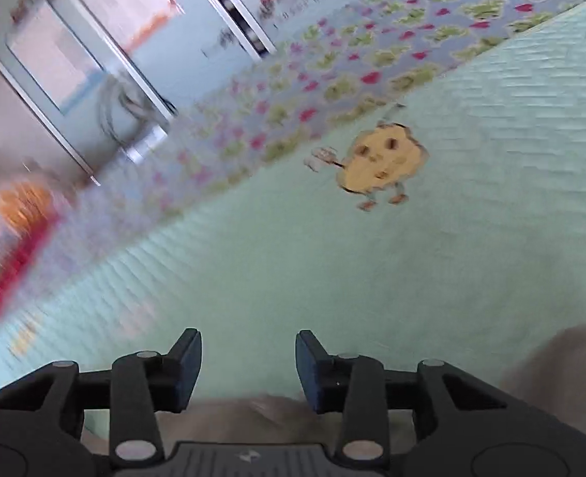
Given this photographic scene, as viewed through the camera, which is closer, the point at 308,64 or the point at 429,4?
the point at 429,4

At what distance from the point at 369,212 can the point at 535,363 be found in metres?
0.156

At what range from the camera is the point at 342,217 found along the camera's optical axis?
27.3 centimetres

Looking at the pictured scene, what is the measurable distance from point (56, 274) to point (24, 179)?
724mm

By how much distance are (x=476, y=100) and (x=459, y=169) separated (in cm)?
9.1

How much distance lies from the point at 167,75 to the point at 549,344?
209.7 centimetres

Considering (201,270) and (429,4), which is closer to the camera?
(201,270)

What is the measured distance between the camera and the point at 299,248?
0.274m

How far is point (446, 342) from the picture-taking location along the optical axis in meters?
0.160

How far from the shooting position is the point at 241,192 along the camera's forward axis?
0.409 meters

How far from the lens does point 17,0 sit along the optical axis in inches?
57.42

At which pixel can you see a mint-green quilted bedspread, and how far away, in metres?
(482,218), 0.197 metres

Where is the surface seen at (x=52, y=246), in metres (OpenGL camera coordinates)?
(-0.653, -0.019, -0.908)

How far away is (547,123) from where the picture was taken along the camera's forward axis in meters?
0.213

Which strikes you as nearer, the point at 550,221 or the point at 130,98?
the point at 550,221

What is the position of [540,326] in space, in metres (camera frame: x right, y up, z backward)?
(0.106, -0.036, -0.136)

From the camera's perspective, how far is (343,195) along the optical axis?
0.291 meters

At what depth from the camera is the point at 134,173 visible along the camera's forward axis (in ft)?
2.787

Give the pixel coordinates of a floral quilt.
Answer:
(328,80)
